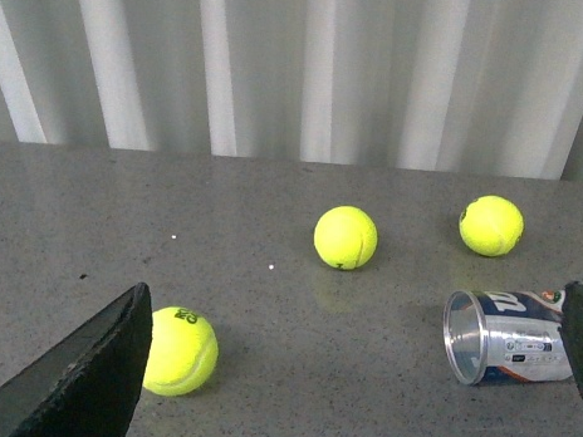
The horizontal offset in the image from the tool tip to the can at (500, 335) is 14.4 centimetres right.
Distance from the claw tips to the ball at (182, 361) is estimated at 29.9 centimetres.
Counting only the direction the gripper points, the can at (500, 335) is ahead of the jaw tips by 20.7 centimetres.
